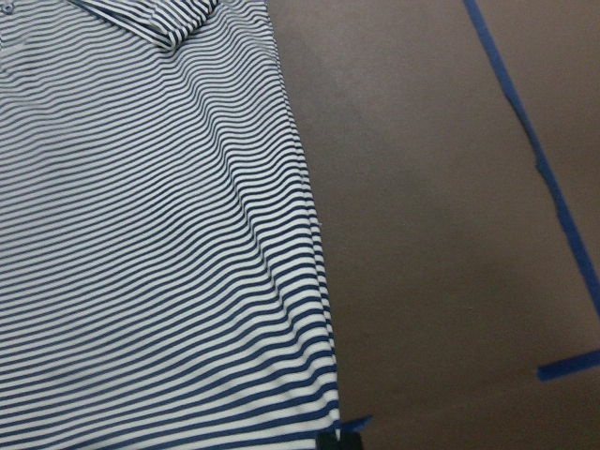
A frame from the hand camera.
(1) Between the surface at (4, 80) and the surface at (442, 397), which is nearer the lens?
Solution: the surface at (442, 397)
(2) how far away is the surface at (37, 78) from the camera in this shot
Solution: roughly 0.376 meters
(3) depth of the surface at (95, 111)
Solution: roughly 0.361 meters
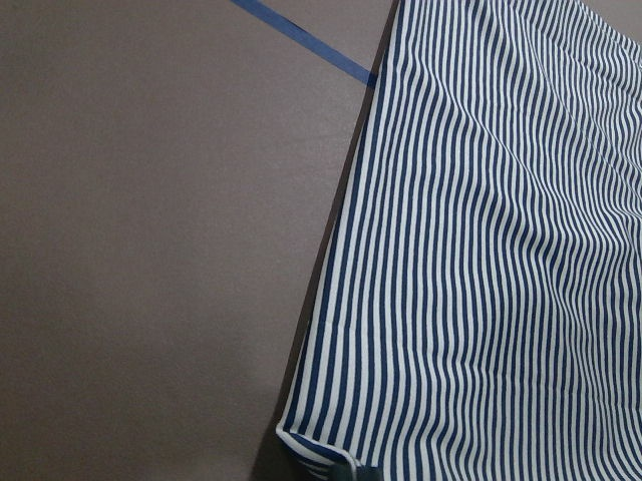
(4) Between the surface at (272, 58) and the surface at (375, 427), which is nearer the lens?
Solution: the surface at (375, 427)
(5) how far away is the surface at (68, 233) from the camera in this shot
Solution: roughly 0.169 meters
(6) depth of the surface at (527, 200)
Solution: roughly 0.288 meters
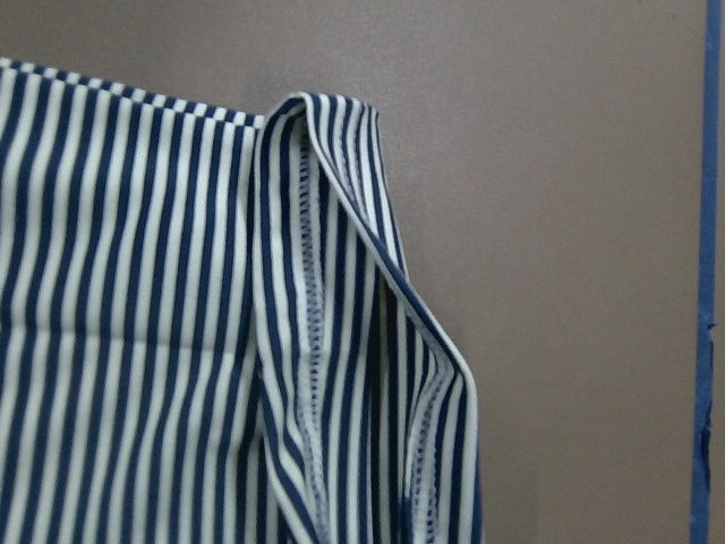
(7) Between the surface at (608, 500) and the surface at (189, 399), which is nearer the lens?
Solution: the surface at (189, 399)
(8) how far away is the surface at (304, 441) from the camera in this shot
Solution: roughly 0.156 meters
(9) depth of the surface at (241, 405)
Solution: roughly 0.154 meters
